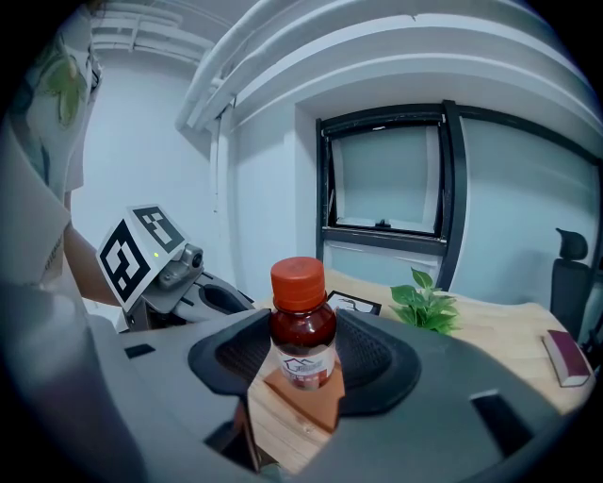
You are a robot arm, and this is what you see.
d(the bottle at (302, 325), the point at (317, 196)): 1.061 metres.
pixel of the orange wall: Can't see any orange wall.
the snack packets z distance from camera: Not found.
